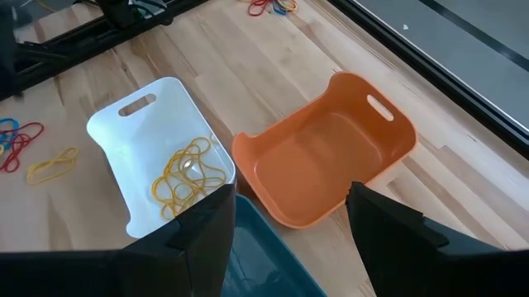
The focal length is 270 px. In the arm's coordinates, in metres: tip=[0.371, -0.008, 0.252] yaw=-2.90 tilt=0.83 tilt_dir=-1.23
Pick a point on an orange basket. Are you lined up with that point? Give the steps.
Orange basket: at (344, 139)
Spot straight below the gripper: (300, 255)
Gap right in the image ≈ 0.074 m
Gap up in the image ≈ 0.165 m
Image right, in the arm's axes = (cos(yaw), sin(yaw)) = (cos(-2.90), sin(-2.90)) = (-0.971, -0.239)
Image up, in the arm's axes = (-sin(yaw), cos(yaw)) = (0.239, -0.971)
Move = gap right × image right + gap up × image up = 0.074 × (-0.971, -0.239) + 0.165 × (0.239, -0.971) = (-0.032, -0.178) m
Target = tip + move = (0.371, -0.008) + (-0.032, -0.178) = (0.339, -0.186) m
Length of the move = √((-0.032)² + (-0.178)²) = 0.181 m
Lined up (within 0.02 m)? 0.181 ≥ 0.02, so no
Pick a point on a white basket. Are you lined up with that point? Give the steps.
White basket: at (140, 137)
Spot straight below the gripper: (300, 255)
Gap right in the image ≈ -0.243 m
Gap up in the image ≈ 0.174 m
Image right, in the arm's axes = (cos(yaw), sin(yaw)) = (cos(-2.90), sin(-2.90)) = (-0.971, -0.239)
Image up, in the arm's axes = (-sin(yaw), cos(yaw)) = (0.239, -0.971)
Move = gap right × image right + gap up × image up = -0.243 × (-0.971, -0.239) + 0.174 × (0.239, -0.971) = (0.278, -0.111) m
Target = tip + move = (0.371, -0.008) + (0.278, -0.111) = (0.649, -0.119) m
Length of the move = √(0.278² + (-0.111)²) = 0.299 m
Lined up (within 0.02 m)? 0.299 ≥ 0.02, so no
